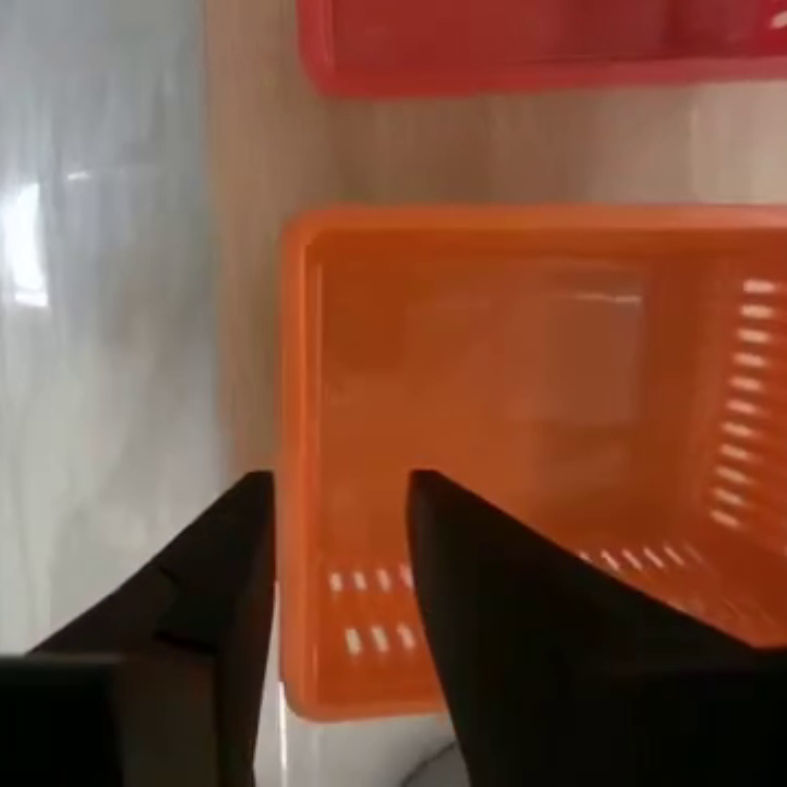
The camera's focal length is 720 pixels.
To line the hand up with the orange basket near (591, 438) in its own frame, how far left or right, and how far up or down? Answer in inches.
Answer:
To line the gripper up with the orange basket near (591, 438) in its own frame, it should move 3.5 inches to the right and 1.6 inches down.
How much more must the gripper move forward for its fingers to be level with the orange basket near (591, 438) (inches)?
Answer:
The approach-axis offset between the TCP and the orange basket near (591, 438) is 4.8 inches.
